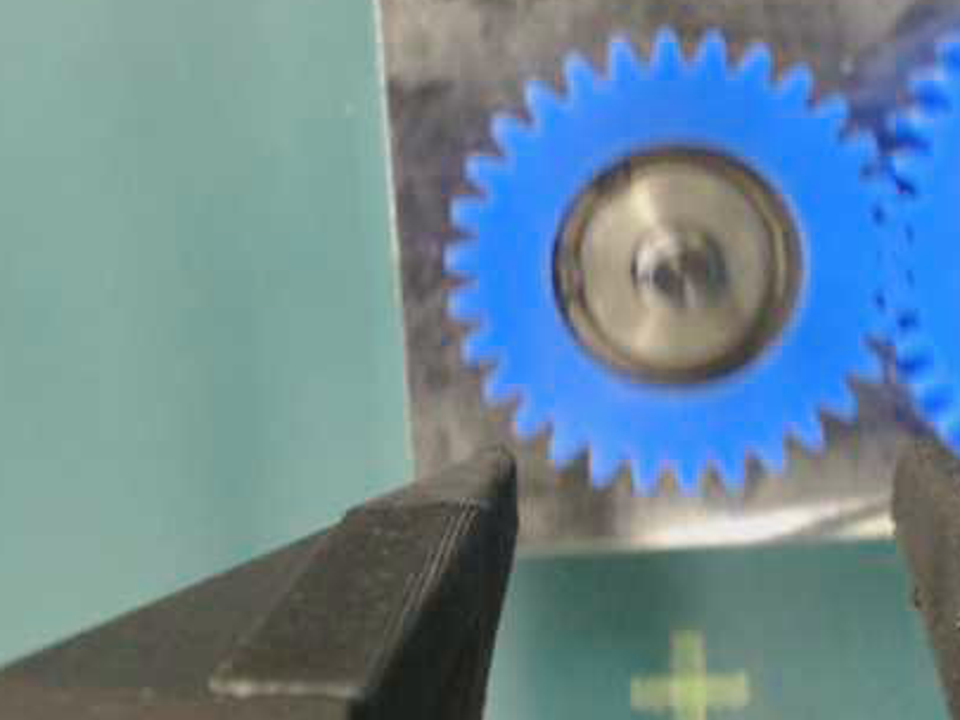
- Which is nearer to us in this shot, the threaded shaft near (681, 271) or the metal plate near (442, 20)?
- the threaded shaft
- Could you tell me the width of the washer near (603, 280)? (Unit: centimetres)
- 3.5 cm
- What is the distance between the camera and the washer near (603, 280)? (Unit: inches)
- 8.4 in
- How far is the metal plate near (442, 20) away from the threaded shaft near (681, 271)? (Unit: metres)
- 0.074 m
